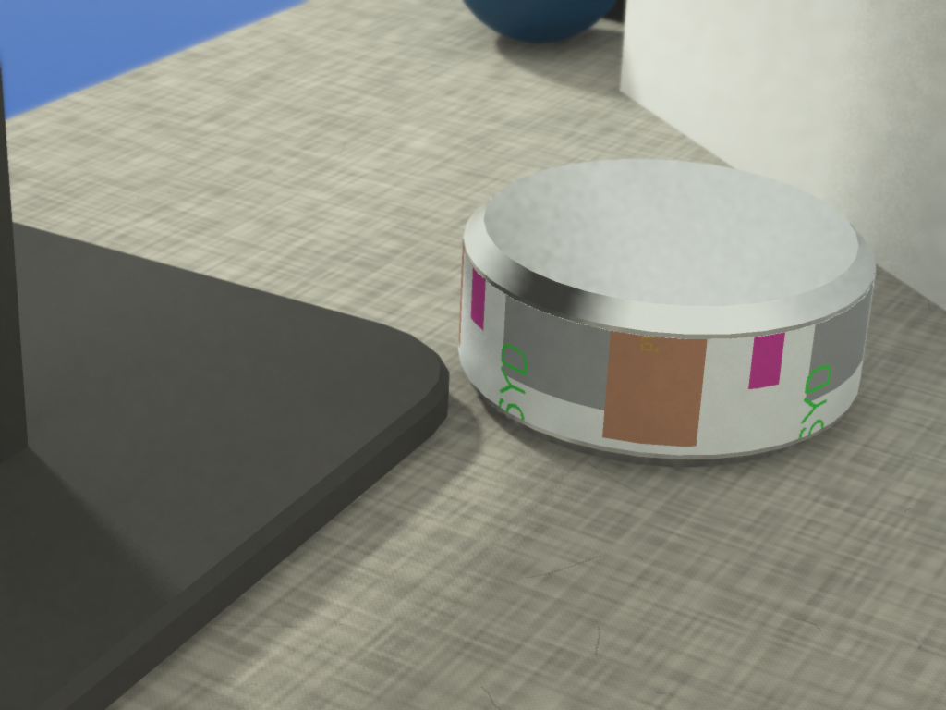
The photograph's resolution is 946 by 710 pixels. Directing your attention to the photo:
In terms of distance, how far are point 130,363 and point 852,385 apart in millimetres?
146

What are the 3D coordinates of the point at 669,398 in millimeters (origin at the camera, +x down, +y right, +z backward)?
(8, 38, -379)

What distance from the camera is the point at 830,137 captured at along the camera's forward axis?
49.4 centimetres

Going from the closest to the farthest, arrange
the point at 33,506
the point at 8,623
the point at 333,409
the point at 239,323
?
the point at 8,623, the point at 33,506, the point at 333,409, the point at 239,323

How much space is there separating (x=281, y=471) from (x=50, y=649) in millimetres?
66

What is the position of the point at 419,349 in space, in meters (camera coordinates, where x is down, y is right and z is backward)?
(-0.001, -0.011, -0.410)

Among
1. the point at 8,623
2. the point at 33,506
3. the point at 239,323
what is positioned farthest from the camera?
the point at 239,323

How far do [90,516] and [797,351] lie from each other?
137mm

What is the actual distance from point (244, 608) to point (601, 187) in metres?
0.135

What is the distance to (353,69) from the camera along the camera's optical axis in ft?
1.966

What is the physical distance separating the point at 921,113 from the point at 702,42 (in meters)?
0.099

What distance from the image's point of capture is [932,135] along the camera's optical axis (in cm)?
45.5

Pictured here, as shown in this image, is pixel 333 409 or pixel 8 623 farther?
pixel 333 409

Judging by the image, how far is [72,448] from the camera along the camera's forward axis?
36.7 centimetres

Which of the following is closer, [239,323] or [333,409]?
[333,409]

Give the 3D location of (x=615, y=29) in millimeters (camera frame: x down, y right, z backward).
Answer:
(-106, 47, -646)

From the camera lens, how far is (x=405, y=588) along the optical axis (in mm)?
348

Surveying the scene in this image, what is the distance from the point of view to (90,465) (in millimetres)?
362

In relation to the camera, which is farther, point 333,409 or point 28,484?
point 333,409

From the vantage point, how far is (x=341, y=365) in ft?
1.319

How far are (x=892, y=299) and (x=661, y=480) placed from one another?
0.108 metres

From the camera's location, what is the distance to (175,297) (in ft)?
1.403

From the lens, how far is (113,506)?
350mm
